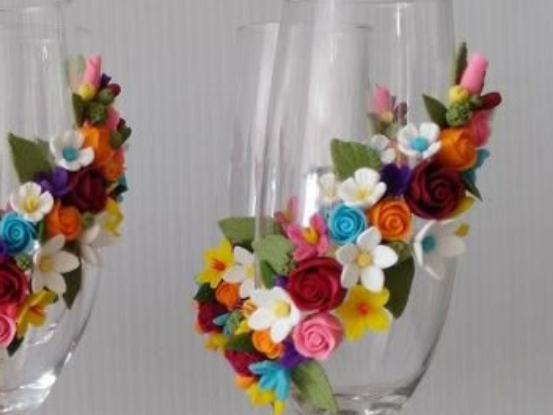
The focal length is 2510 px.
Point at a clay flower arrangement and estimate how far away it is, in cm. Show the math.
Pixel: (347, 244)
Opposite edges: (234, 376), (489, 93)
Size in pixels = √((489 − 234)² + (376 − 93)²) = 381 px
True size ≈ 10.5 cm
Distance from the camera = focal length × true size / size in pixels = 2510 × 10.5 / 381 = 69.2 cm
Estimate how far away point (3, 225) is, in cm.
71.0
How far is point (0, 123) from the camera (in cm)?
70.7
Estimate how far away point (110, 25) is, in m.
0.942
